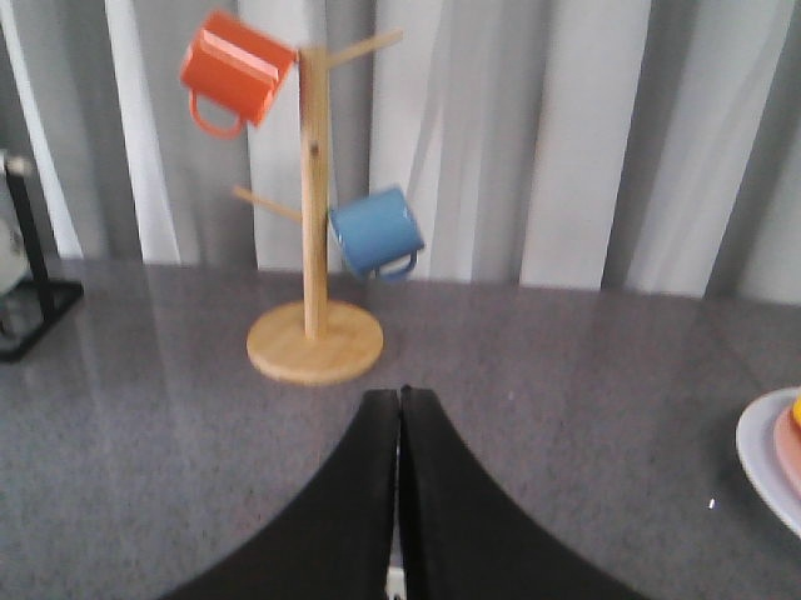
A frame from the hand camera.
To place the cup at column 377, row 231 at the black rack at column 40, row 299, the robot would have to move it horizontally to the left in the image.
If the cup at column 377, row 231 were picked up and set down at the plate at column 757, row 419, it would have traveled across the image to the right.
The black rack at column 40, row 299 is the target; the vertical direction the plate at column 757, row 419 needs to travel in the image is up.
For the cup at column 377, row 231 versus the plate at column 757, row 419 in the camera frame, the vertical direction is up.
